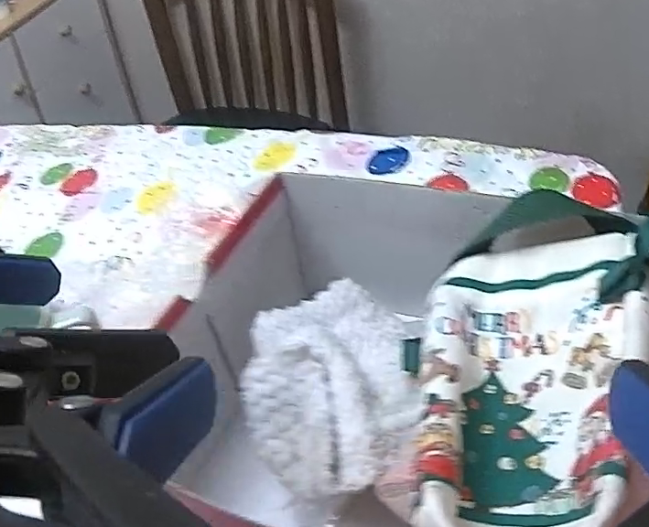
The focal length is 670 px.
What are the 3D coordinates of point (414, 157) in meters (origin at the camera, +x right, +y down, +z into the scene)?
(0.080, -0.094, 0.600)

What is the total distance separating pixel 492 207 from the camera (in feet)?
1.22

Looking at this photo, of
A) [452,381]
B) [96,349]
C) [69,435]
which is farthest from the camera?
[452,381]

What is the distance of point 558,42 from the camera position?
1.19 meters

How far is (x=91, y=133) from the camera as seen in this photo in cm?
75.7

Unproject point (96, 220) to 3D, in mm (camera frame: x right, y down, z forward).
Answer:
(-216, -38, 619)

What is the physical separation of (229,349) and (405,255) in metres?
0.12

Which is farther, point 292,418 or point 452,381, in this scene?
point 292,418

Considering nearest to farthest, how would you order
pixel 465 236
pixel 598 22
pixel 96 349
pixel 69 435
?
pixel 69 435 → pixel 96 349 → pixel 465 236 → pixel 598 22

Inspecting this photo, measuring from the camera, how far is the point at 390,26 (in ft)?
4.16

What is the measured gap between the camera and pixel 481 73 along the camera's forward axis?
1.28 metres

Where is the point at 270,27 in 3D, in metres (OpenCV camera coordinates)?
(-0.116, -0.468, 1.307)

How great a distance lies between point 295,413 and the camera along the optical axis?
345 millimetres

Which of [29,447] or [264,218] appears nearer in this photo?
[29,447]

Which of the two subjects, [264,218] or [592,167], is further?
[592,167]

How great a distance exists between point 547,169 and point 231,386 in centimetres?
32.4

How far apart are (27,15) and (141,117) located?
1.500ft

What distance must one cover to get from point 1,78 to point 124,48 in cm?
40.2

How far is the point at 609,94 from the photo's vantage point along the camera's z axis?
4.031ft

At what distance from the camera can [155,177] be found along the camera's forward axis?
656 mm

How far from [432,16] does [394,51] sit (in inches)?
4.36

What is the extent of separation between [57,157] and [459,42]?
0.83 metres

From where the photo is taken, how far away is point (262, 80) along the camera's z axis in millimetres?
1387
